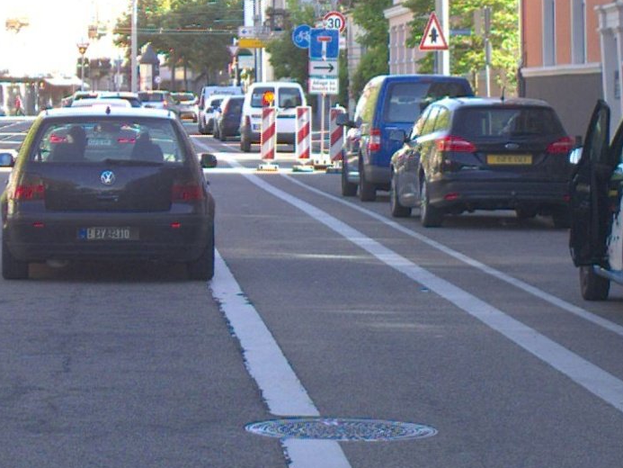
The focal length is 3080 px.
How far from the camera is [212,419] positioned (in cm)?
1432

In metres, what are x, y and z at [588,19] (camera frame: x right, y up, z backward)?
(4.89, 3.77, -54.79)

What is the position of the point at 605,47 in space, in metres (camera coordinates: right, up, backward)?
(5.04, 3.19, -53.24)

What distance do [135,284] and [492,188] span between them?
1116cm

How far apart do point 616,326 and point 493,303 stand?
80.4 inches

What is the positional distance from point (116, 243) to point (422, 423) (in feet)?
31.0

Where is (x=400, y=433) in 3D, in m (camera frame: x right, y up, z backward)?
(0.39, -0.89, -13.89)

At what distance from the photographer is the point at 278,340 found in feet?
61.7

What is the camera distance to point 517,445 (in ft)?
44.3

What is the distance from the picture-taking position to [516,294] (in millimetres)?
23729

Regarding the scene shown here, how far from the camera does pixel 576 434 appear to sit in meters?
14.0

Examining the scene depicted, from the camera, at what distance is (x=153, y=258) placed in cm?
2357

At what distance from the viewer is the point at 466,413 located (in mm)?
14752

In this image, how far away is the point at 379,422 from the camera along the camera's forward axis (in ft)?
47.0

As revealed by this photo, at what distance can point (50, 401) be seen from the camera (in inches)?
589
